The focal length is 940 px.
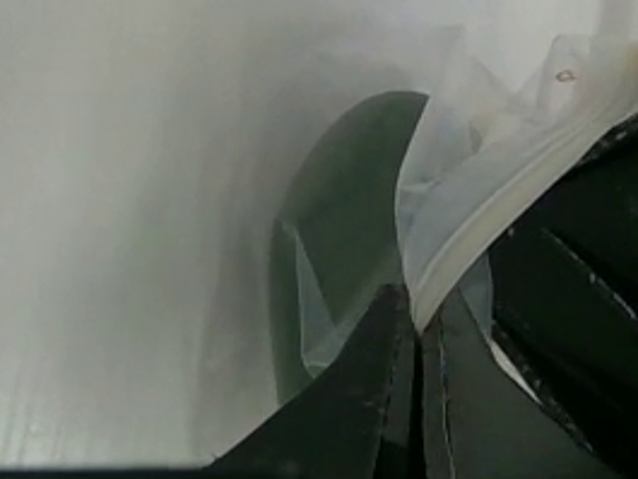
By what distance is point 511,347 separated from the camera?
0.541 feet

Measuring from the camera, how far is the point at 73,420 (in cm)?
21.9

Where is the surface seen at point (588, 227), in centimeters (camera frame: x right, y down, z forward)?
(4.5, -0.2, 15.3)

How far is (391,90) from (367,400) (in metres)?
0.183

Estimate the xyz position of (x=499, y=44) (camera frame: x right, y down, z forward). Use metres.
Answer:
(0.058, -0.062, 0.294)

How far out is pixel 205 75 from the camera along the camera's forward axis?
0.237 meters

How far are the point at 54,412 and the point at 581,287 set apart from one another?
4.87 inches

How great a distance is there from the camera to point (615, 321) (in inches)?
5.78

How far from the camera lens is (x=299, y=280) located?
25.1 cm

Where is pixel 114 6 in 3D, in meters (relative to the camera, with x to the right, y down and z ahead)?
(-0.048, -0.055, 0.223)

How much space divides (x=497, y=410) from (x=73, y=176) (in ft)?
0.487

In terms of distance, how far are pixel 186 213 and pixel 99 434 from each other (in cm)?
5.5

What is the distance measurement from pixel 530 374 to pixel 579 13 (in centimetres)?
19.4

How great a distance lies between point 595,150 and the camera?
15.1 centimetres

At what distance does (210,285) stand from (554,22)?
15.3 centimetres

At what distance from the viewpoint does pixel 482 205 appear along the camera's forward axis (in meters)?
0.152

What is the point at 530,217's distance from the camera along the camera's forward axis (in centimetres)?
16.3

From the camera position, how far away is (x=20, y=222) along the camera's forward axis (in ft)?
0.695
